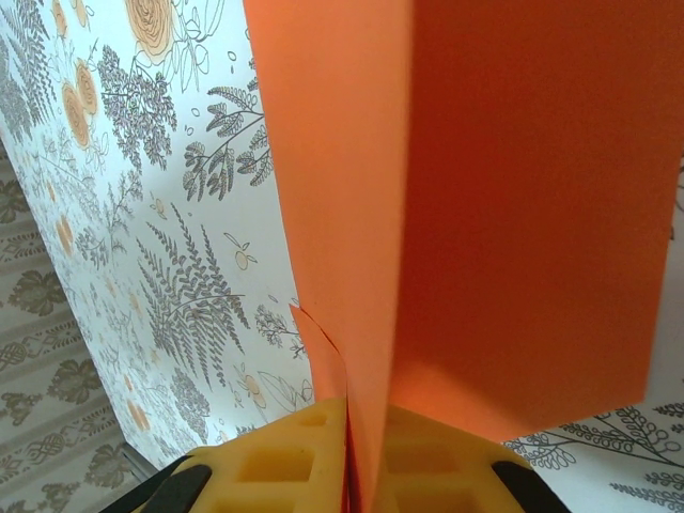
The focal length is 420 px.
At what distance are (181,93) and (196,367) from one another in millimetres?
160

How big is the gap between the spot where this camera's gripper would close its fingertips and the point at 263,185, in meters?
0.079

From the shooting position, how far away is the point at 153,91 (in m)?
0.175

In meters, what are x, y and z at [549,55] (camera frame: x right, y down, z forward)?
(0.031, -0.030, 0.062)

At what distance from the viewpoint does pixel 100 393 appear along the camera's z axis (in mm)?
633

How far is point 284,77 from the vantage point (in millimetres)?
109

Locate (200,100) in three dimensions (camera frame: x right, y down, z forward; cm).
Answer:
(-5.2, -5.6, 15.0)

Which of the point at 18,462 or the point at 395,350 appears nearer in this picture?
the point at 395,350

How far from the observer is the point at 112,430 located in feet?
2.084

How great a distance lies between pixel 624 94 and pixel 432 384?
64mm

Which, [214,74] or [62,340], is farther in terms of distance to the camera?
[62,340]

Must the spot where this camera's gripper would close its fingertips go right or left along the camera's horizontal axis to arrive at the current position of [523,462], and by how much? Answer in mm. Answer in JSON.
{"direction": "right", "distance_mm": 26}

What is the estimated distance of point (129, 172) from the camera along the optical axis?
0.742 ft

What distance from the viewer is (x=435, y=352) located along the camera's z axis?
89 mm

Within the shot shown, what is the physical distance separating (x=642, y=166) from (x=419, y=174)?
0.114 ft

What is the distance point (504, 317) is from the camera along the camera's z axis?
7.9cm

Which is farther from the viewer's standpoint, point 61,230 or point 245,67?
point 61,230

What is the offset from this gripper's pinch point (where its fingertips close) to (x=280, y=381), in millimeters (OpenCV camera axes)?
(-28, 17, 81)

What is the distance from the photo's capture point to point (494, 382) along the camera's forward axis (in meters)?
0.085

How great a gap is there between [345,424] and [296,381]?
0.093 m

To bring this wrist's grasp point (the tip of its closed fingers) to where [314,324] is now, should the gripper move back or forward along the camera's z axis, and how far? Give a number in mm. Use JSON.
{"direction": "forward", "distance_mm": 45}

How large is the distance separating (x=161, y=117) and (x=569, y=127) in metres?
0.164

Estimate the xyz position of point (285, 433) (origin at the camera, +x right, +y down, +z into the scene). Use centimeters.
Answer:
(-1.0, 3.1, 7.2)

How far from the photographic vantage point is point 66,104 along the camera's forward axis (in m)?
0.272

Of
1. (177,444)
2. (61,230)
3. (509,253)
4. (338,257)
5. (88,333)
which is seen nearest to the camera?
(509,253)

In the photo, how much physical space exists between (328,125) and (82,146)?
24.9 cm

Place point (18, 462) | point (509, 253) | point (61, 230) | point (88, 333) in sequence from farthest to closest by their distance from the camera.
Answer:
point (18, 462) > point (88, 333) > point (61, 230) > point (509, 253)
